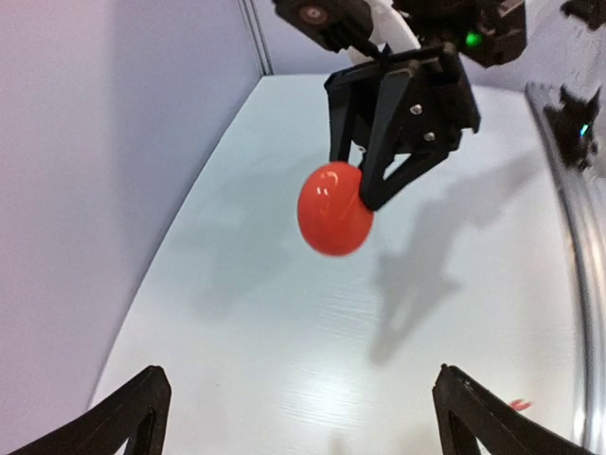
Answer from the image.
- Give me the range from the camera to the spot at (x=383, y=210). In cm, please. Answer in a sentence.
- Seen from the camera, the spot at (x=383, y=210) lies at a depth of 50.7 cm.
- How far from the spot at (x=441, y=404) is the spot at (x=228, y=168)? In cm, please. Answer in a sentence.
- The 3D distance between the spot at (x=228, y=168) and the spot at (x=441, y=404) comes to 60.4 cm.
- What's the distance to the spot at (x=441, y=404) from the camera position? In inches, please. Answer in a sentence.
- The z-distance from the camera to the spot at (x=441, y=404) is 3.4 in.
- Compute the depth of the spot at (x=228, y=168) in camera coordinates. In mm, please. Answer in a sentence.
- The spot at (x=228, y=168) sits 634 mm from the camera.
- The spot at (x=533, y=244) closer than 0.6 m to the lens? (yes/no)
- Yes.
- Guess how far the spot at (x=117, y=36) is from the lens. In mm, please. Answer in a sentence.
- In this image, the depth of the spot at (x=117, y=36) is roughly 381 mm.
